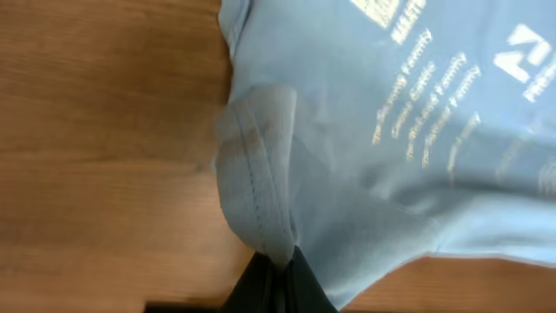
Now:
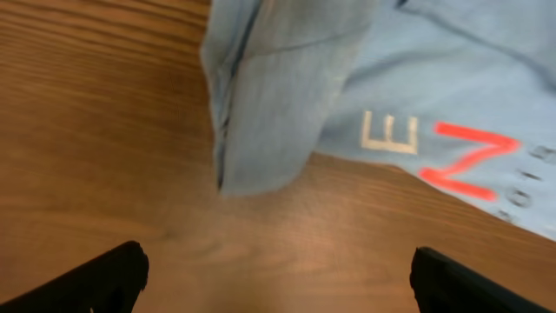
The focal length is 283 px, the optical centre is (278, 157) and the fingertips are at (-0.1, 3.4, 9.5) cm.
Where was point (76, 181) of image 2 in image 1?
[123, 132]
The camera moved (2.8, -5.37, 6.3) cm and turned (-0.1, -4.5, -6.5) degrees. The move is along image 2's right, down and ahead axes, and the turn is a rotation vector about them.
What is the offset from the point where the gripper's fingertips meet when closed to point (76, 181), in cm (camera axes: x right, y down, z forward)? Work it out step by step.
Match in image 1: (123, 132)
Lens distortion: small
Without the rotation = (123, 132) rotated by (0.1, 4.5, 6.5) degrees = (154, 117)
Shift in x = 154 - 76 = 78 px
Pixels from centre = 154 - 278 = -124 px
Depth = (focal length × move right - pixels from centre × move ahead) / shift = (283 × 2.8 - (-124) × 6.3) / 78 = (792.4 - (-781.2)) / 78 = 1573.6 / 78 = 20.2 cm
Right of the camera ≈ -14.6 cm
Down from the camera ≈ 1.7 cm
From the fingertips = (right, down, depth) - fingertips = (-14.6, 1.7, 20.2) - (-0.1, 3.4, 9.5) = (-14.5, -1.7, 10.7) cm
Between the fingers? no
